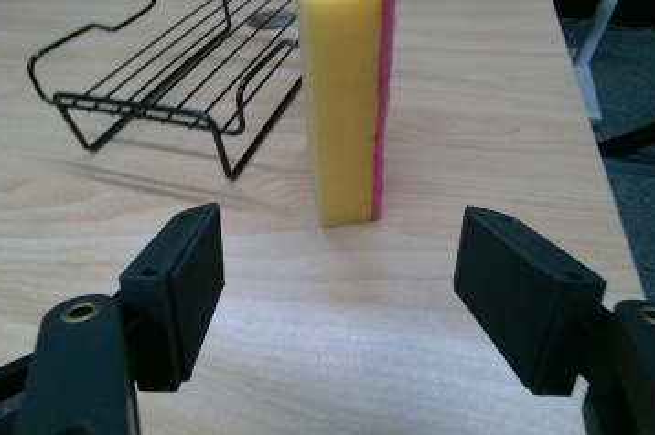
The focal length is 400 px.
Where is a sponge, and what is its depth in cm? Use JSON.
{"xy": [346, 26], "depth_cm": 12.5}
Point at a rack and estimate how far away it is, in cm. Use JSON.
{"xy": [189, 81], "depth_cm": 31.9}
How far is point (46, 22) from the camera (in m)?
0.439
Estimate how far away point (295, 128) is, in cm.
25.8
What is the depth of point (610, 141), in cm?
111.2
